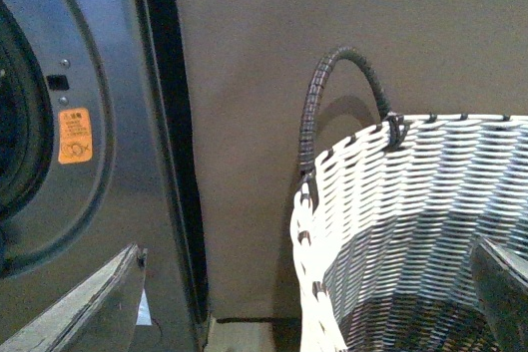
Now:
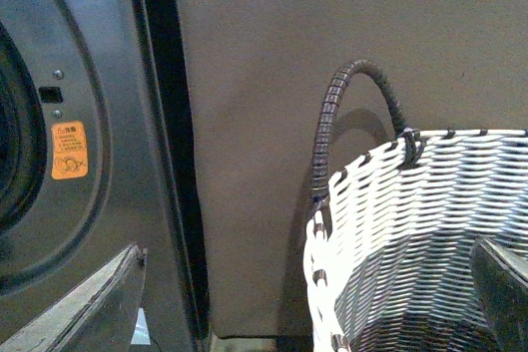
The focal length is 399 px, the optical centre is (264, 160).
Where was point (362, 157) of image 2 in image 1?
[348, 137]
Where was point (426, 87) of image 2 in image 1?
[411, 75]
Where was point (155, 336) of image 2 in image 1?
[156, 317]
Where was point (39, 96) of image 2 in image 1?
[47, 83]
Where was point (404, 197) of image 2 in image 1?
[390, 179]
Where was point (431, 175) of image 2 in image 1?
[415, 157]
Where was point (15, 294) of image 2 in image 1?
[23, 276]
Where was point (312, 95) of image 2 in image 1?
[304, 83]
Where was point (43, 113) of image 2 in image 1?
[50, 100]
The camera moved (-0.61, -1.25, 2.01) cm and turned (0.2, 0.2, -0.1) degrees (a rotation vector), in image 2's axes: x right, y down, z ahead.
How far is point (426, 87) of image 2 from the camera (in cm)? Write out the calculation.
In image 1: (411, 75)
Lens distortion: small
With the camera's turn undone = (411, 75) rotated by (-0.2, -0.2, 0.1) degrees = (409, 77)
Shift in x = 409 − 426 = -17 px
Pixels from centre = 409 − 264 = 145 px
Depth = (focal length × move right − pixels from centre × move ahead) ÷ shift = (399 × (-0.61) − 145 × 2.01) ÷ (-17) = (-243.39 − 291.45) ÷ (-17) = -534.84 ÷ (-17) = 31.5 cm
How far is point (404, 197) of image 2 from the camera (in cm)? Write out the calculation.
In image 1: (390, 179)
Lens distortion: small
With the camera's turn undone = (390, 179) rotated by (-0.2, -0.2, 0.1) degrees = (388, 181)
Shift in x = 388 − 404 = -16 px
Pixels from centre = 388 − 264 = 124 px
Depth = (focal length × move right − pixels from centre × move ahead) ÷ shift = (399 × (-0.61) − 124 × 2.01) ÷ (-16) = (-243.39 − 249.24) ÷ (-16) = -492.63 ÷ (-16) = 30.8 cm
